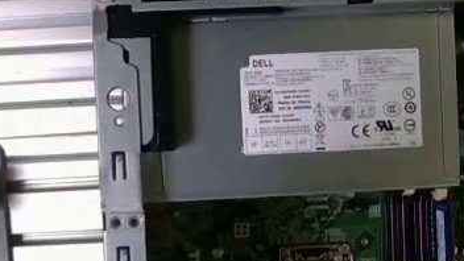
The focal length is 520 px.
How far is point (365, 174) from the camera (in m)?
0.224
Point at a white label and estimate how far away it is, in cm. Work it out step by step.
Pixel: (355, 99)
Edge pixels: (242, 105), (420, 97)
Size in the image = √((420 - 242)² + (105 - 97)²) = 178 px
Actual size ≈ 7.7 cm
Depth = focal length · actual size / size in the image = 520 · 7.7 / 178 = 22.5 cm
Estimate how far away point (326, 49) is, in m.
0.223
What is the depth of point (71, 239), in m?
0.381
